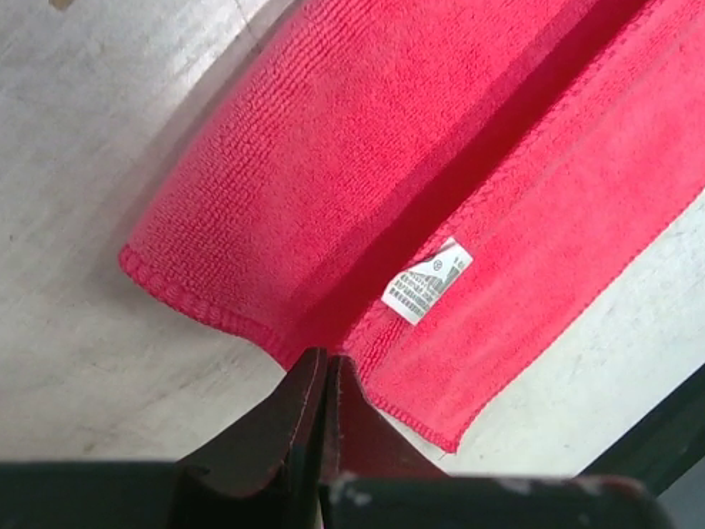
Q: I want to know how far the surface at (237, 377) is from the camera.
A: About 0.175 m.
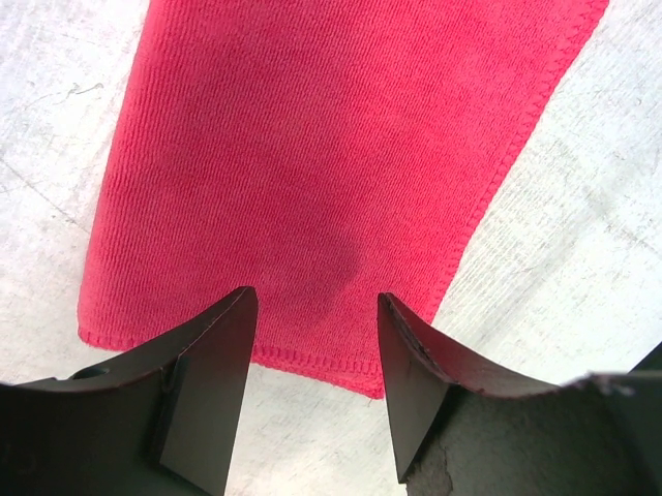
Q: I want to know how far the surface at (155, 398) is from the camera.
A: About 0.067 m.
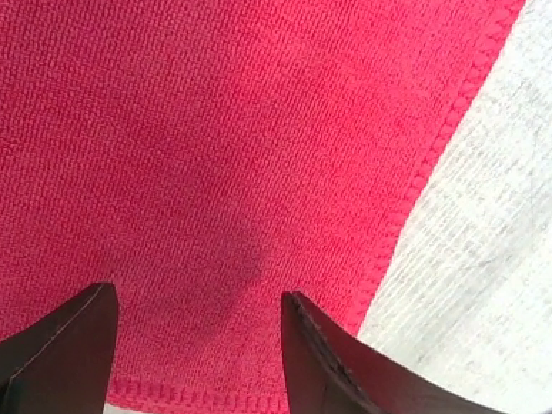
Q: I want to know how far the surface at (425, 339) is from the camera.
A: About 0.212 m.
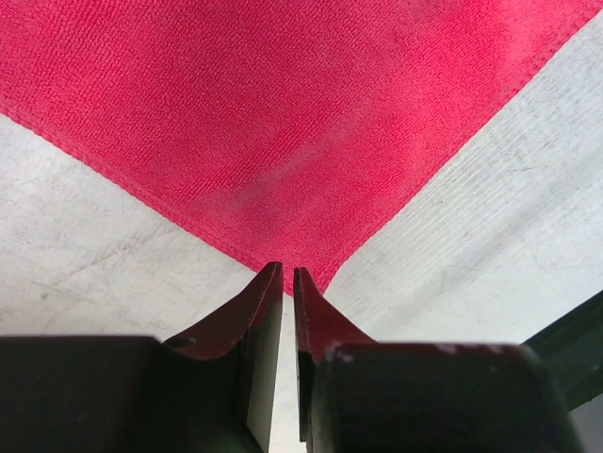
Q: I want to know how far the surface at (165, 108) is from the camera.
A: About 0.139 m.
